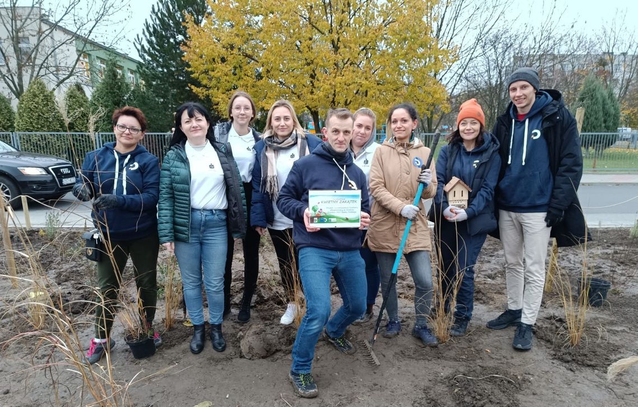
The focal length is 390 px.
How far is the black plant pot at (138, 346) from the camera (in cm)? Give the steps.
Opposite edges: (126, 344), (154, 344)
Physical size ≈ 22.0 cm
Size in pixels = 154 − 126 = 28 px
Depth = focal length × physical size ÷ size in pixels = 390 × 22.0 ÷ 28 = 306.4 cm
